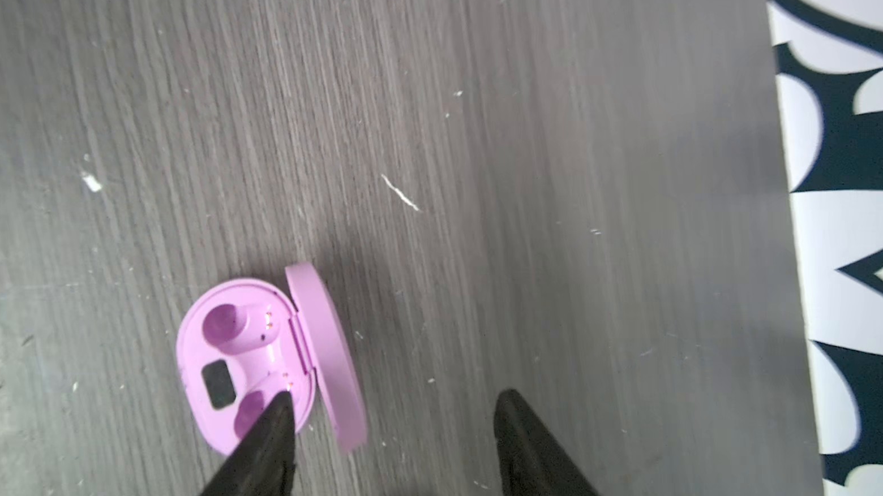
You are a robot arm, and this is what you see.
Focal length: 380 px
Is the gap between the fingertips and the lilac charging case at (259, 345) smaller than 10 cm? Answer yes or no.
Yes
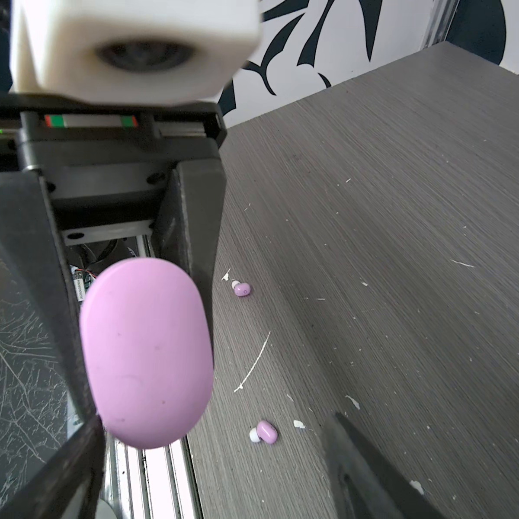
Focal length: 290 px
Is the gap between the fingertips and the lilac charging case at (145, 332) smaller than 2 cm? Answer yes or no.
No
